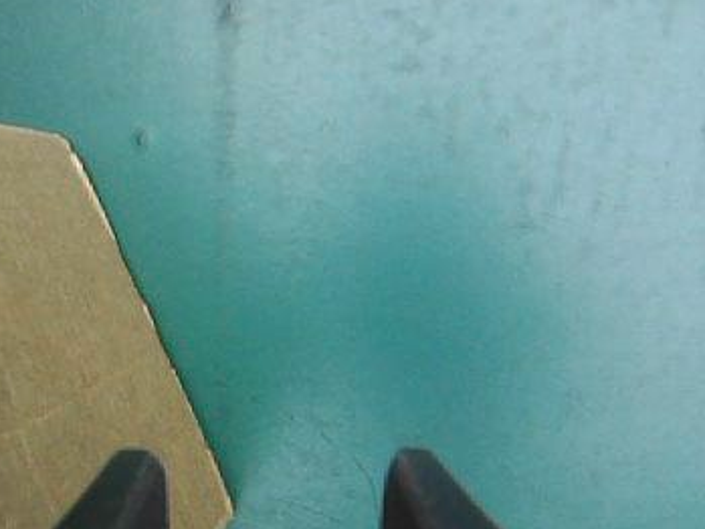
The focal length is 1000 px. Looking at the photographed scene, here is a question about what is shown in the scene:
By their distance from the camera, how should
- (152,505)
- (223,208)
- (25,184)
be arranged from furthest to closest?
(223,208) → (25,184) → (152,505)

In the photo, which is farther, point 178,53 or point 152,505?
point 178,53

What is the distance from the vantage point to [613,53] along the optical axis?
0.749 ft

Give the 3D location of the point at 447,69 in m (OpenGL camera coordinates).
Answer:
(0.021, 0.045, -0.231)

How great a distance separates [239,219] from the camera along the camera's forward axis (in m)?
0.24

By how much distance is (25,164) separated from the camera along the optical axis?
206 mm

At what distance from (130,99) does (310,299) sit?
0.212ft

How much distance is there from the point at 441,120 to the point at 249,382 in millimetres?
77

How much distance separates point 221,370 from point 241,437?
0.056ft

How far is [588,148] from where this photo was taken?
0.23m

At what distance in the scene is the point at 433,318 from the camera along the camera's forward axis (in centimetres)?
23.6

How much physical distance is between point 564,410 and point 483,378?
0.02m

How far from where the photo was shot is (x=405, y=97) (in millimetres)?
232

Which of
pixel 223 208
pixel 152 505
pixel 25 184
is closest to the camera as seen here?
pixel 152 505

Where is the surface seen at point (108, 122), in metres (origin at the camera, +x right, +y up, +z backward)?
(-0.059, 0.034, -0.237)

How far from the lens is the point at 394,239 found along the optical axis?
0.771 feet

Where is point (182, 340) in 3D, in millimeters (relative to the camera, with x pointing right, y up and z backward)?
(-41, -19, -240)

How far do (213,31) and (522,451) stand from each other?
12.2 cm

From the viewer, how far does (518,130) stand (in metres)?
0.23

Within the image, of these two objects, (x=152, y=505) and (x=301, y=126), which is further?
(x=301, y=126)

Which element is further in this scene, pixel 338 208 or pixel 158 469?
pixel 338 208

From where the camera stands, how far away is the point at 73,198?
226 mm

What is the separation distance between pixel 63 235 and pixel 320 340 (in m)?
0.07
